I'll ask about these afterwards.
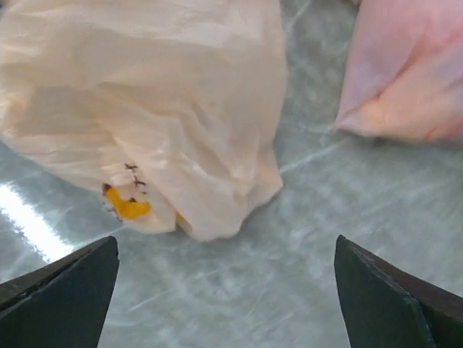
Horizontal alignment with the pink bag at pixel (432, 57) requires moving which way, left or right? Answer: right
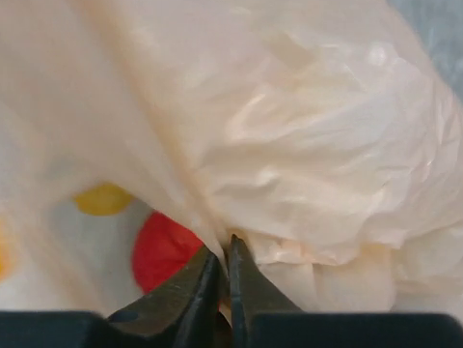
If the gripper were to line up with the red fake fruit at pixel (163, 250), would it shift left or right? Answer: left
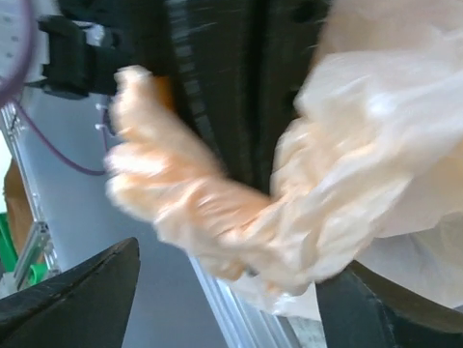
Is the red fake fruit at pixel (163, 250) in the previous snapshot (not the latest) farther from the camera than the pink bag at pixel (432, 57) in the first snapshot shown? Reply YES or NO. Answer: NO
